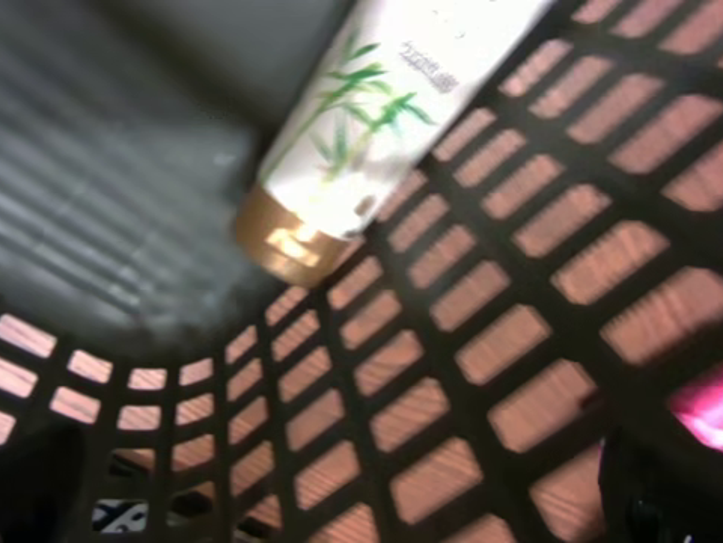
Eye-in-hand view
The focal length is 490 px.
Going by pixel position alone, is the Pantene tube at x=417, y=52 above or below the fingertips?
Above.
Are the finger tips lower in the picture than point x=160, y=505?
No.
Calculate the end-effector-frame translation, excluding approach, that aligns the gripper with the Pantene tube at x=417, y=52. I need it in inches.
Right 1.2 inches / up 2.6 inches.
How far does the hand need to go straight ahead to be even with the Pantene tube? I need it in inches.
4.6 inches.
